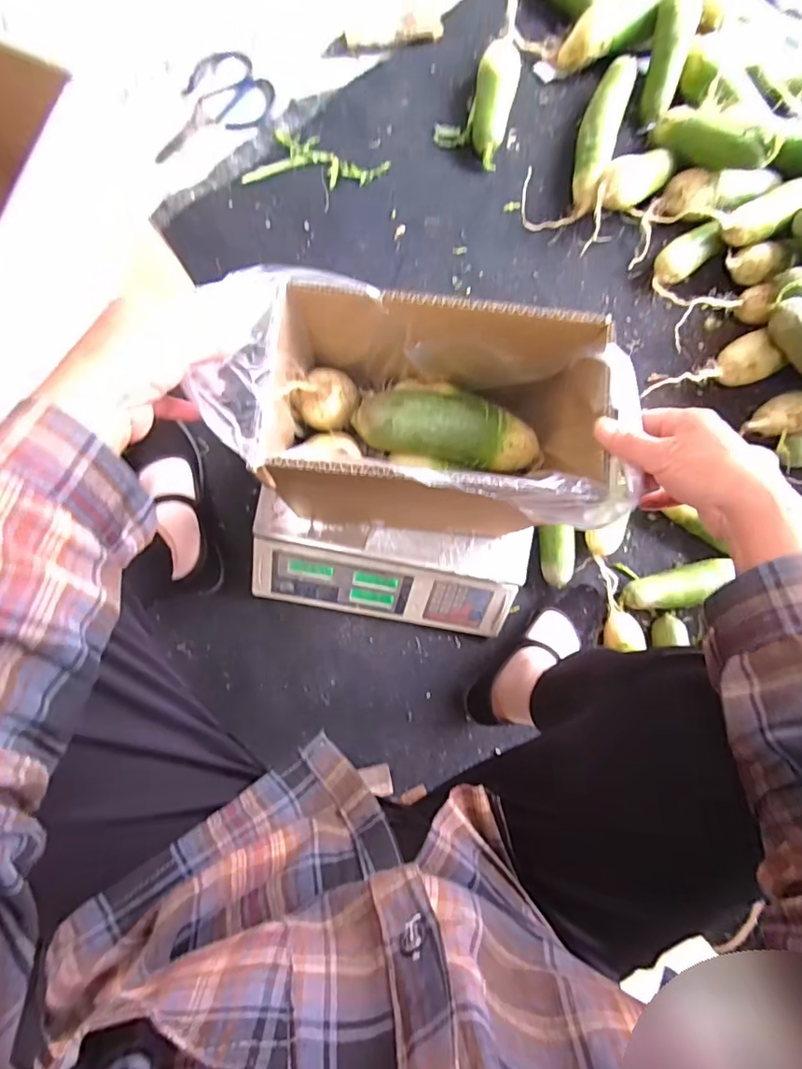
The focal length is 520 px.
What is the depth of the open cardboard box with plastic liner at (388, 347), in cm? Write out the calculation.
Edges: (192, 402), (632, 469)
True size ≈ 37.9 cm
Size in pixels = √((632 − 192)² + (469 − 402)²) = 445 px
Depth = focal length × true size / size in pixels = 520 × 37.9 / 445 = 44.3 cm
